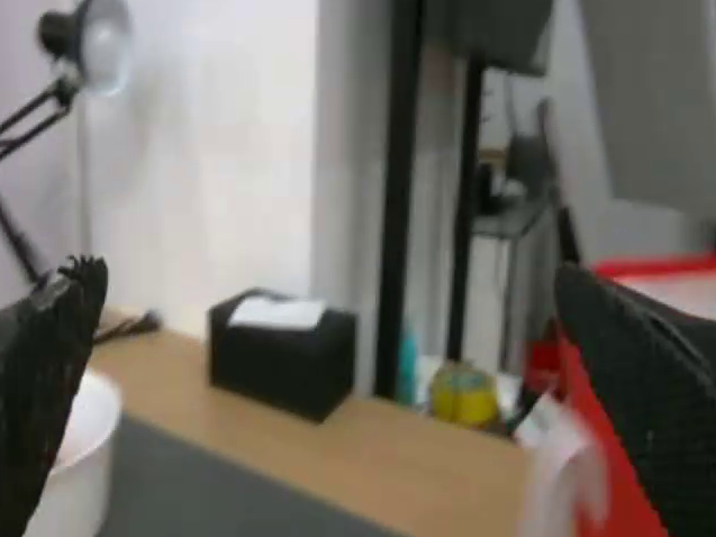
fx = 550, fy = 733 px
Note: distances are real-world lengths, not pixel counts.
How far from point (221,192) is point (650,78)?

about 1.227m

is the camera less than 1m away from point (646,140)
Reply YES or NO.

NO

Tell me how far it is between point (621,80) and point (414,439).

about 1.273m

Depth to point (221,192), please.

about 0.938m

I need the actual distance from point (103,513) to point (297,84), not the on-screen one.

about 0.548m

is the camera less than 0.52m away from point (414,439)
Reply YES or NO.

NO

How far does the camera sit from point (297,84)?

about 0.855m

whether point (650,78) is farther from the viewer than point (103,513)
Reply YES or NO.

YES

